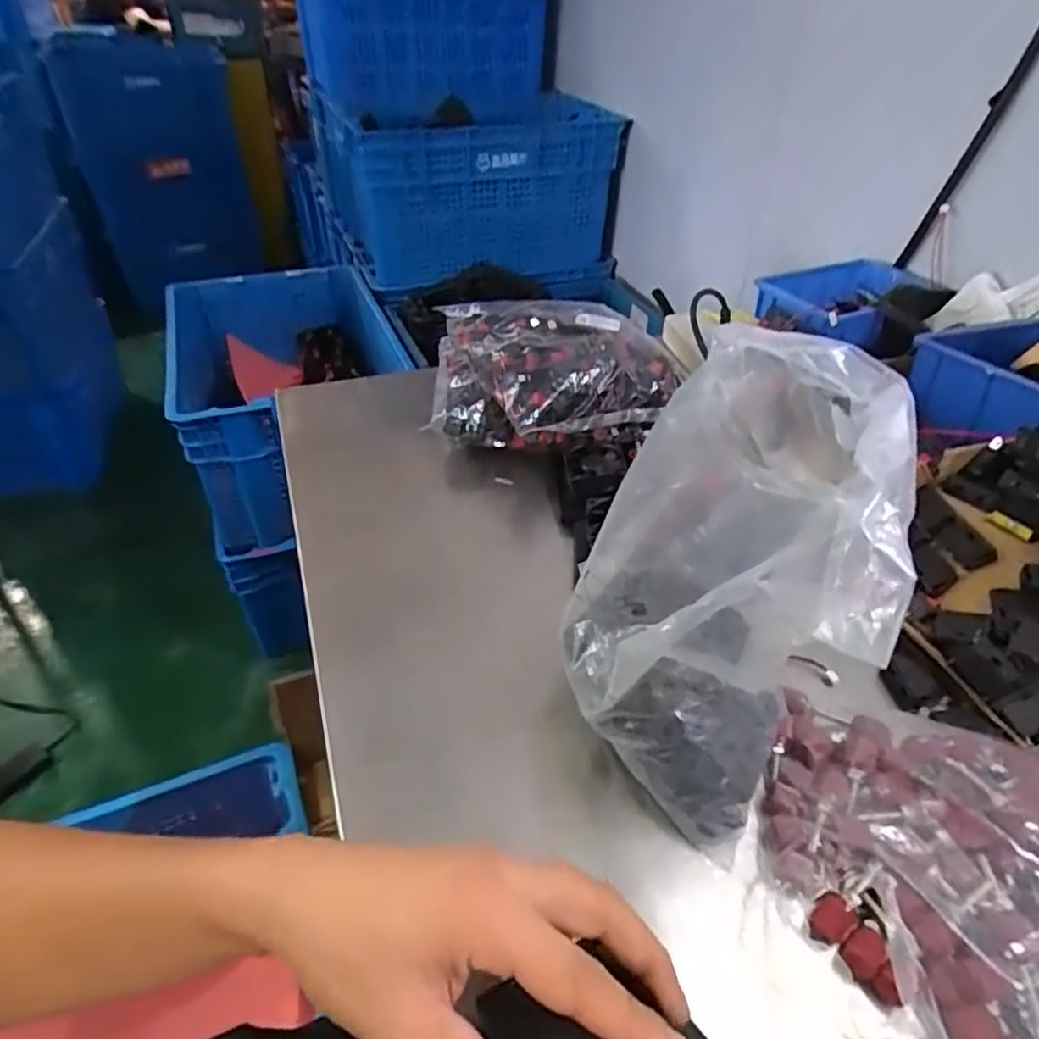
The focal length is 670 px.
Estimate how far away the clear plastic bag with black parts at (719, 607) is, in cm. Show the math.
Edge pixels: (879, 361), (656, 804)
Real size ≈ 25.4 cm
Apparent size = √((879 − 656)² + (804 − 361)²) = 496 px
Distance = focal length × real size / apparent size = 670 × 25.4 / 496 = 34.3 cm
